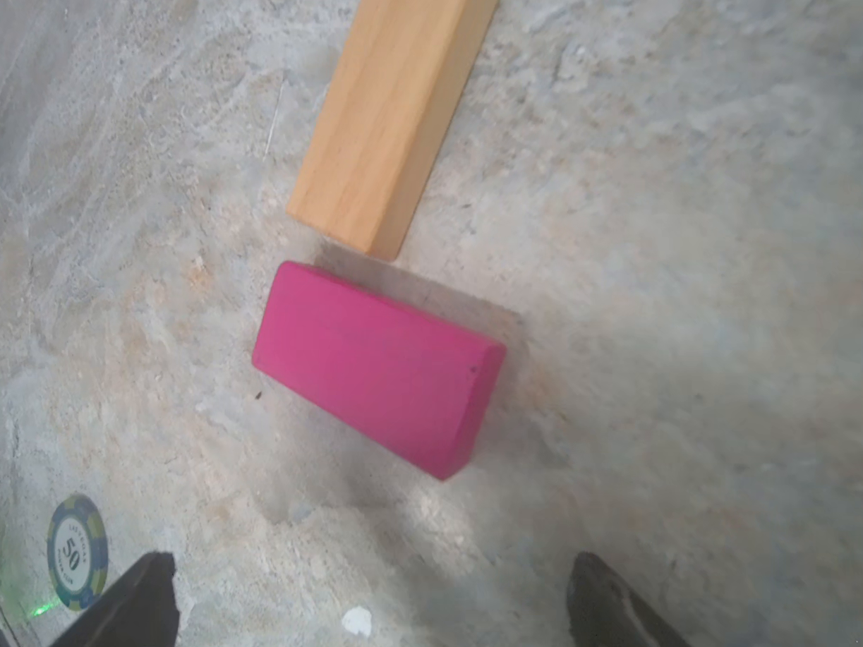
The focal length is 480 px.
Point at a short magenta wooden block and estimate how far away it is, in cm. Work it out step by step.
Pixel: (377, 367)
Endpoints: (349, 425), (398, 301)
Apparent size = √((398 - 349)² + (425 - 301)²) = 133 px
Physical size ≈ 2.9 cm
Distance = focal length · physical size / apparent size = 480 · 2.9 / 133 = 10.5 cm
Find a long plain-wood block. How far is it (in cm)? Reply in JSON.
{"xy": [417, 51], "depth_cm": 10.9}
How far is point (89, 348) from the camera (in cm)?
20.1
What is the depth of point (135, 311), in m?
0.19
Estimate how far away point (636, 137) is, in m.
0.10
